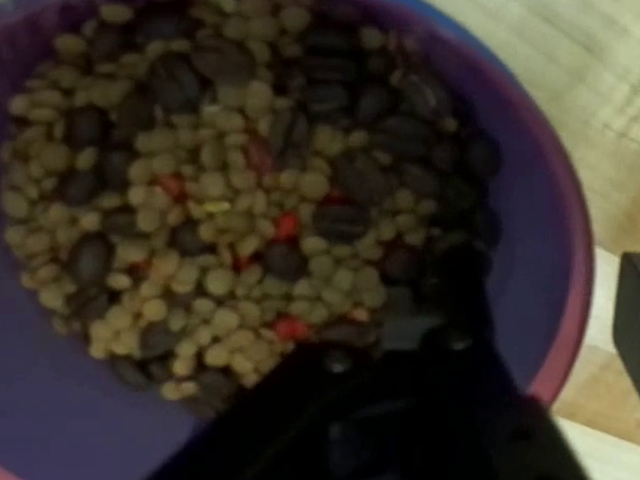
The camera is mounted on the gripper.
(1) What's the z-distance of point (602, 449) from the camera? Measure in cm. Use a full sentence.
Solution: Relative to the camera, point (602, 449) sits at a depth of 23.5 centimetres.
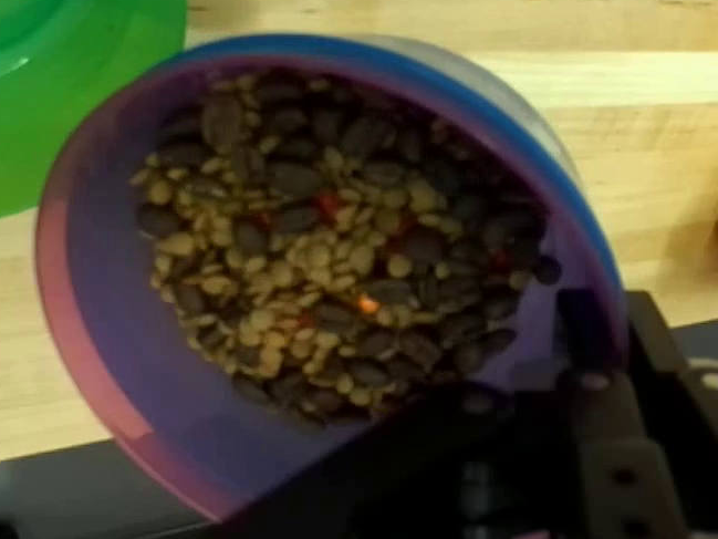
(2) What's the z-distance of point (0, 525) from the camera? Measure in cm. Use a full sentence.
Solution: Relative to the camera, point (0, 525) sits at a depth of 180.4 centimetres.
